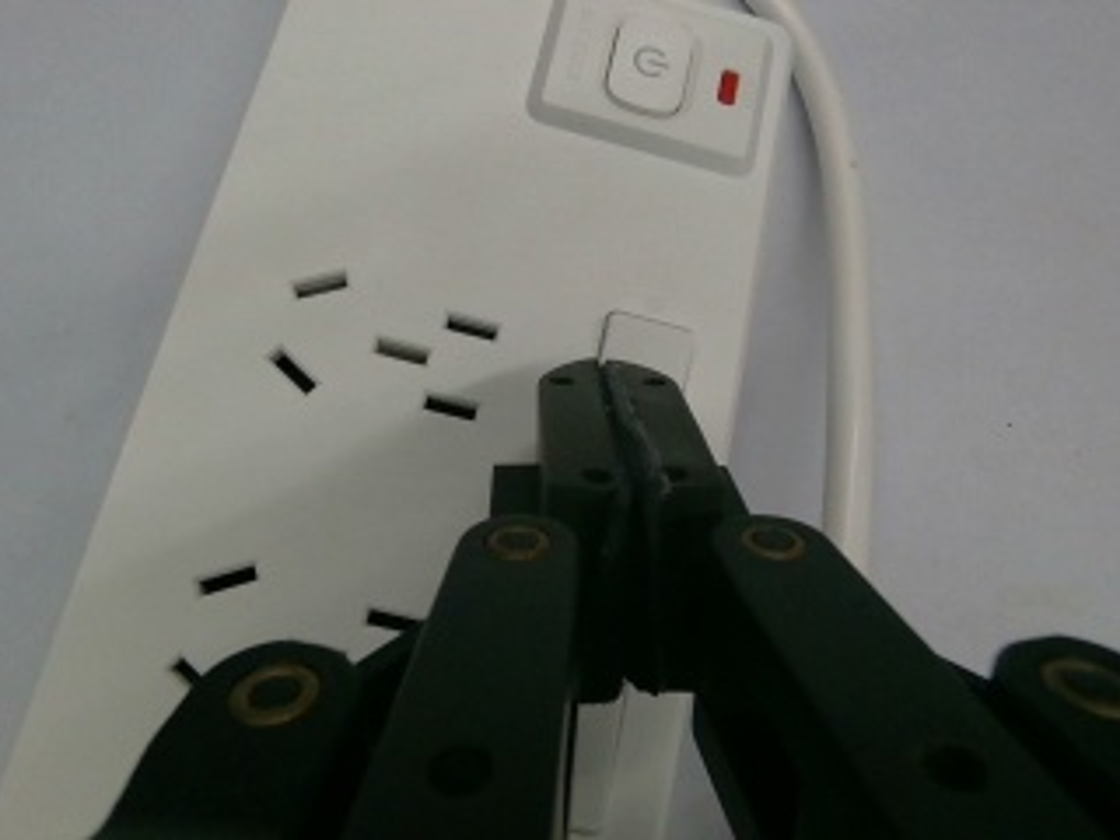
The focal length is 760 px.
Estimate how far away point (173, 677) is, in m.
0.10
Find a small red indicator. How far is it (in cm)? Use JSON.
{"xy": [729, 82], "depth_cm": 12.7}
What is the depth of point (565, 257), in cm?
11.8
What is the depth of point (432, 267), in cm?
11.5
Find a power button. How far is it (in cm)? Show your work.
Pixel: (645, 68)
Endpoints: (610, 57), (686, 72)
Size in pixels = √((686 - 610)² + (72 - 57)²) = 77 px
Actual size ≈ 1.3 cm
Depth = focal length × actual size / size in pixels = 760 × 1.3 / 77 = 12.8 cm
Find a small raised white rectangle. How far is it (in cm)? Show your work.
Pixel: (645, 348)
Endpoints: (605, 331), (692, 358)
Size in pixels = √((692 - 605)² + (358 - 331)²) = 91 px
Actual size ≈ 1.4 cm
Depth = focal length × actual size / size in pixels = 760 × 1.4 / 91 = 11.7 cm
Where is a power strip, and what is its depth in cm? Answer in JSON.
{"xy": [386, 421], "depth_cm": 10.9}
